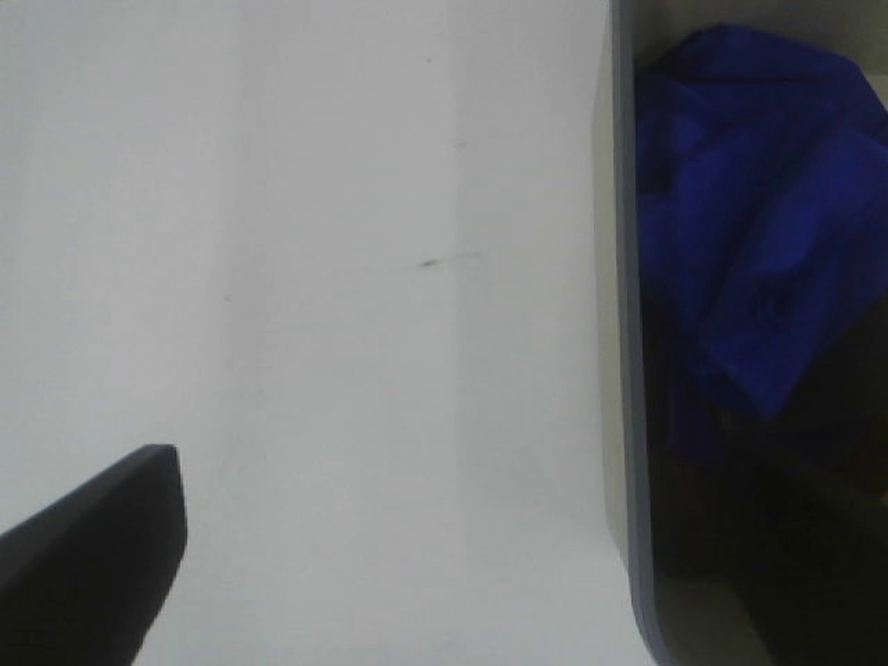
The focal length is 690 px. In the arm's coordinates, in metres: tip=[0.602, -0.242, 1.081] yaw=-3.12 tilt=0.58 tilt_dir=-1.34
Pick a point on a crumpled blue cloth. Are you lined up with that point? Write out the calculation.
Crumpled blue cloth: pixel (756, 264)
Going straight down, the gripper lands at: (501, 460)
Gap right in the image ~ 0.137 m
Gap up in the image ~ 0.103 m
Image right, in the arm's axes = (cos(yaw), sin(yaw)) = (cos(-3.12), sin(-3.12)) = (-1.000, -0.022)
Image up, in the arm's axes = (-sin(yaw), cos(yaw)) = (0.022, -1.000)
Move = gap right * image right + gap up * image up = 0.137 * (-1.000, -0.022) + 0.103 * (0.022, -1.000) = (-0.135, -0.106) m
New position = tip + move = (0.602, -0.242) + (-0.135, -0.106) = (0.467, -0.348) m
Length of the move = sqrt((-0.135)**2 + (-0.106)**2) = 0.172 m
Lined up (within 0.02 m)? 0.172 >= 0.02, so no
